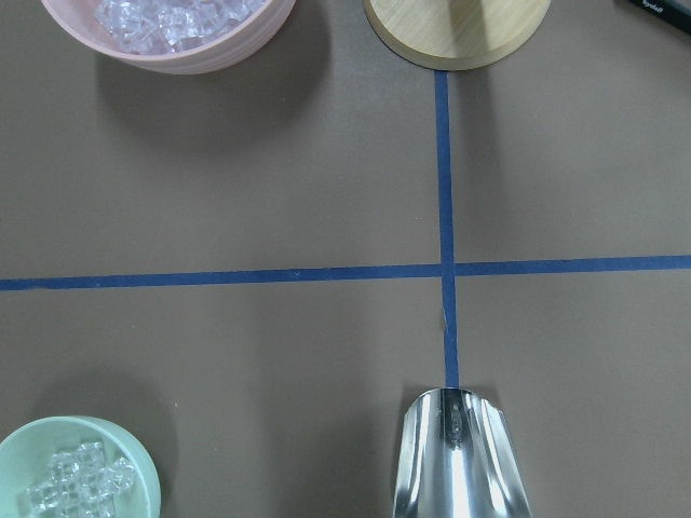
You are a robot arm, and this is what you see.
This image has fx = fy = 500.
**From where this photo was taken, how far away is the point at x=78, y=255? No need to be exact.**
around 423 mm

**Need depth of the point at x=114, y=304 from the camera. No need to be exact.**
around 417 mm

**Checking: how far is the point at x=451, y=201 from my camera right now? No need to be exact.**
around 391 mm

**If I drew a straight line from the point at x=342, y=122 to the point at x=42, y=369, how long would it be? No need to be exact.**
around 326 mm

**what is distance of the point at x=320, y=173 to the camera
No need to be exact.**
around 404 mm

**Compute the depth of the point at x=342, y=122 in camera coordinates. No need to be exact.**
around 405 mm

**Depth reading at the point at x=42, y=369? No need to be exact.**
around 421 mm

